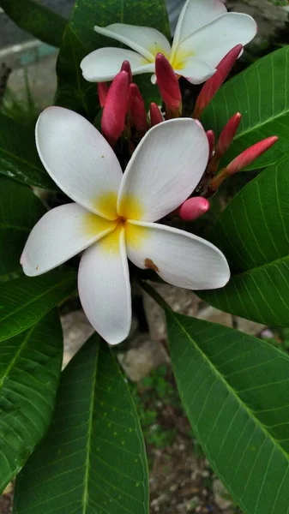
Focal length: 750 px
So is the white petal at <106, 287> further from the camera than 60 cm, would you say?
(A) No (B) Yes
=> (A) No
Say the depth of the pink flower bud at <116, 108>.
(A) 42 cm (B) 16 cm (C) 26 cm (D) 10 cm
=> (C) 26 cm
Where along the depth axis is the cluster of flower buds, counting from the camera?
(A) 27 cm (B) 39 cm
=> (A) 27 cm
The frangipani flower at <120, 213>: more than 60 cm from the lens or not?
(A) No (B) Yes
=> (A) No
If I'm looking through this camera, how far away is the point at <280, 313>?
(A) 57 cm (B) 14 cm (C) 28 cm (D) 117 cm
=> (C) 28 cm
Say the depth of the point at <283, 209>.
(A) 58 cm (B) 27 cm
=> (B) 27 cm
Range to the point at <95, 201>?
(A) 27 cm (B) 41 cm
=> (A) 27 cm
